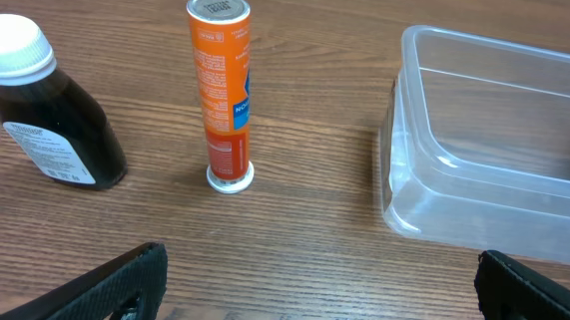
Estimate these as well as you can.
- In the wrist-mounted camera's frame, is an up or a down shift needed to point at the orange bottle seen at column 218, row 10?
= up
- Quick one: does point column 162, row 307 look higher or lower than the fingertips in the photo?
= lower
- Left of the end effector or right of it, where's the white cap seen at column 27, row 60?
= left
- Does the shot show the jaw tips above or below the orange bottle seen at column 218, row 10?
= below
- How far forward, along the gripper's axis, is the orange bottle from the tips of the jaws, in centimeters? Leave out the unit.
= 8.2
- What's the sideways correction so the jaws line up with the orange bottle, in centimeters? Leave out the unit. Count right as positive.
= -4.4
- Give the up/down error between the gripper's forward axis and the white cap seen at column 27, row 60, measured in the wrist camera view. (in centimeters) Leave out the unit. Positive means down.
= -4.3
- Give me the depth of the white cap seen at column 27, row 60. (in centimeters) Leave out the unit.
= 14.9
